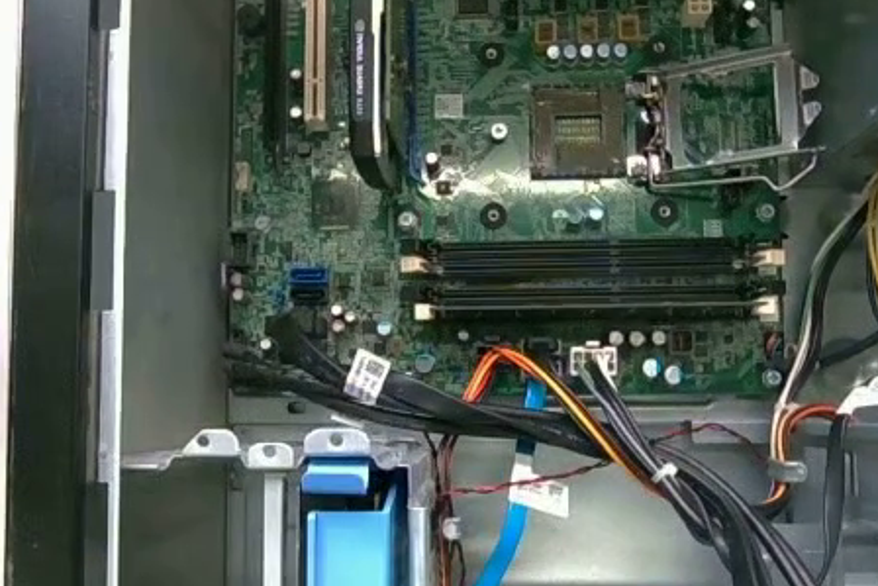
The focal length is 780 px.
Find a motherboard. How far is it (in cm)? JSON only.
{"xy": [510, 91], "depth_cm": 35.1}
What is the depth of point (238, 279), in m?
0.346
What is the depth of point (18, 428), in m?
0.195
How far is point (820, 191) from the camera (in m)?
0.345
